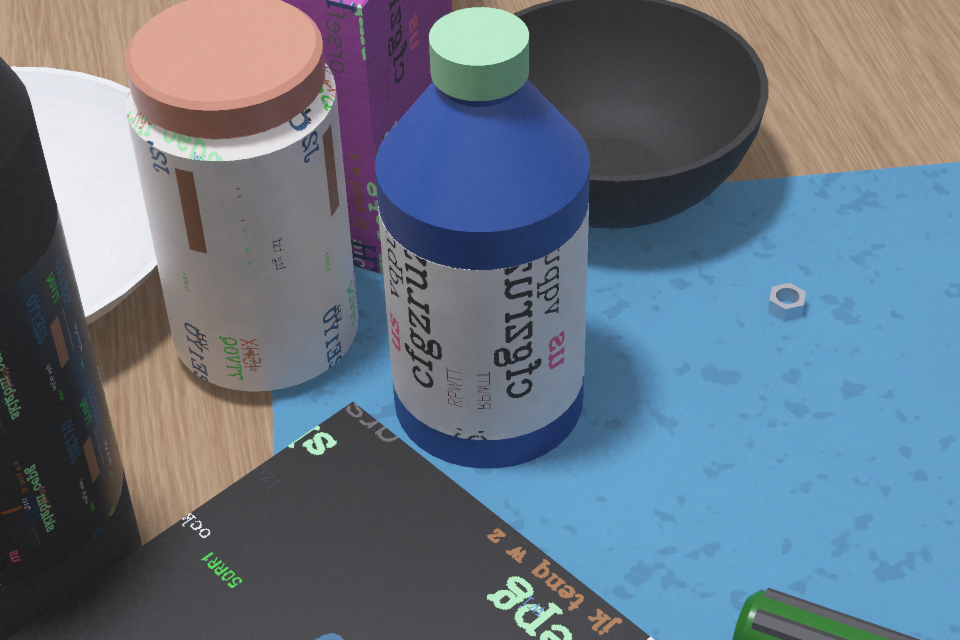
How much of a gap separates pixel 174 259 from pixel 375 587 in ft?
0.447

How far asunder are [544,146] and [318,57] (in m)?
0.083

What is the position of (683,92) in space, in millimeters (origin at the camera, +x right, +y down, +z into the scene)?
(85, -95, 727)

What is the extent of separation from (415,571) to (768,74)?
12.88 inches

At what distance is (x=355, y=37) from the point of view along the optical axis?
1.975 ft

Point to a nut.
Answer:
(786,295)

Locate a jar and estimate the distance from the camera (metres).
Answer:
(244, 190), 0.563 metres

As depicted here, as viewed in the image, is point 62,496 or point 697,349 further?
point 697,349

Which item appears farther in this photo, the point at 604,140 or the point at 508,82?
the point at 604,140

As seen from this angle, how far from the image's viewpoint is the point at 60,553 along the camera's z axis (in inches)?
20.92

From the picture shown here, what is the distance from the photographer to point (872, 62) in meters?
0.776

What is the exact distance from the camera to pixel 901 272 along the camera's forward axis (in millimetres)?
674

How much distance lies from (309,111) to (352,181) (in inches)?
3.45

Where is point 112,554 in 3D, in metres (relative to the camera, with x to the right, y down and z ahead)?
(-0.117, 0.075, 0.555)

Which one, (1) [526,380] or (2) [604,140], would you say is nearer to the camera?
(1) [526,380]

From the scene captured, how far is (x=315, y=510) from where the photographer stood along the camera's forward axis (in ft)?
1.857

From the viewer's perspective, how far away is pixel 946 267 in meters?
0.675

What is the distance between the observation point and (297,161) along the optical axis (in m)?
0.565

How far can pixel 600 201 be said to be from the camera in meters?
0.649
